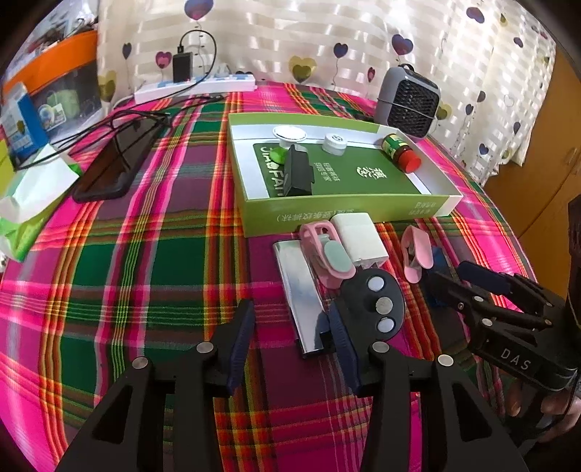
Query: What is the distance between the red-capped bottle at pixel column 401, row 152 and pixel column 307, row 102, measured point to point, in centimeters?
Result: 22.7 centimeters
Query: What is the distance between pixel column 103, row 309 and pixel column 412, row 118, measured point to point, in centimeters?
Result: 46.9 centimeters
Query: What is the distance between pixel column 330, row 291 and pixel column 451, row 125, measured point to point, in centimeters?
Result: 80.7 centimeters
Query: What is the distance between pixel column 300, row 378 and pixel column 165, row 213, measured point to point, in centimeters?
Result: 15.2 centimeters
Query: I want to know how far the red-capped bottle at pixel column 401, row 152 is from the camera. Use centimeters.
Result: 24.3 centimeters
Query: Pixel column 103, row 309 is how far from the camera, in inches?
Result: 4.1 inches
